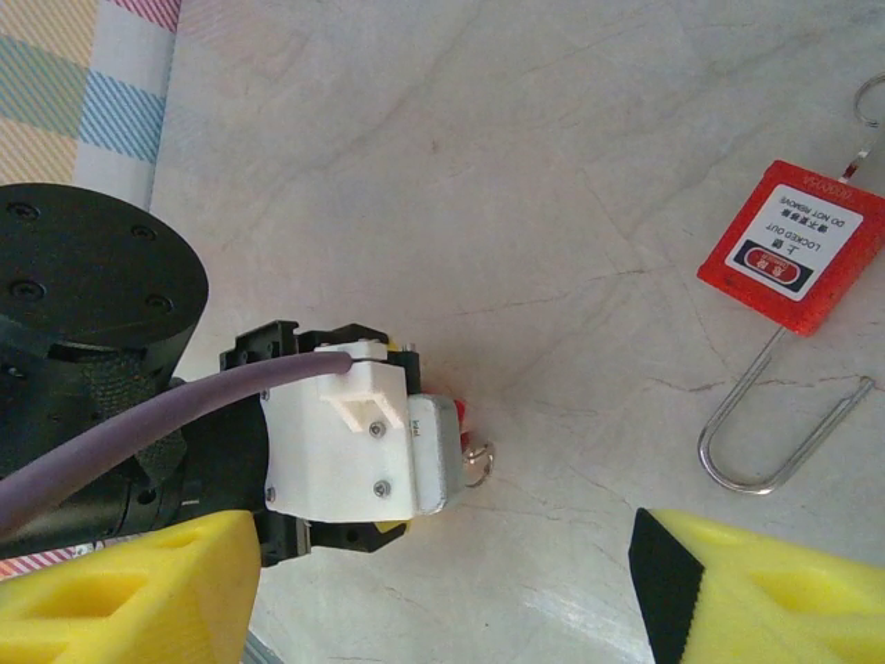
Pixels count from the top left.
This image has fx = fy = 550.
To fit around the white printed label, the fingers should spread 3 cm.
Seen from the camera, the white printed label lies at a depth of 17 cm.
